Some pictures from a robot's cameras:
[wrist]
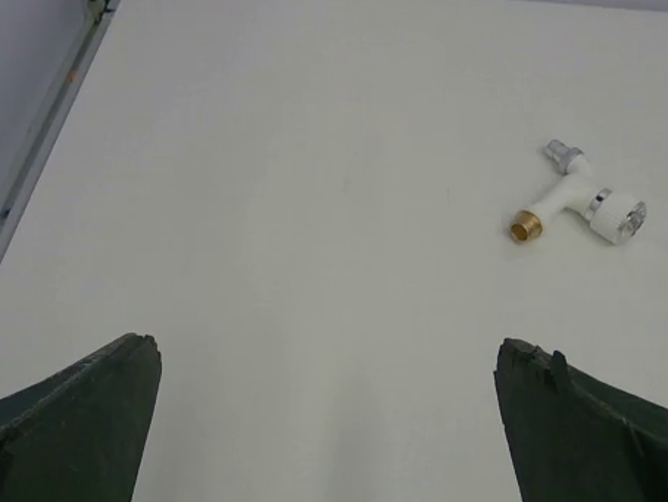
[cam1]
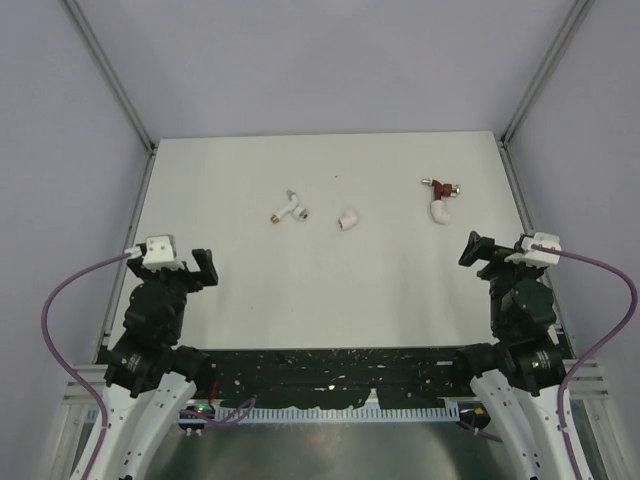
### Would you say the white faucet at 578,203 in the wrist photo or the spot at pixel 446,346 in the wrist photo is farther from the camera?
the white faucet at 578,203 in the wrist photo

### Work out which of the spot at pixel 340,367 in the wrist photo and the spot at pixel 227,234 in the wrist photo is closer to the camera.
the spot at pixel 340,367 in the wrist photo

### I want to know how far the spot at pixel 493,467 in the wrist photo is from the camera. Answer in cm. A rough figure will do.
35cm

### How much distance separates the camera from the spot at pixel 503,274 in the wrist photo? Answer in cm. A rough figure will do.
44cm

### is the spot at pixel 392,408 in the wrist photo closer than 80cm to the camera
yes

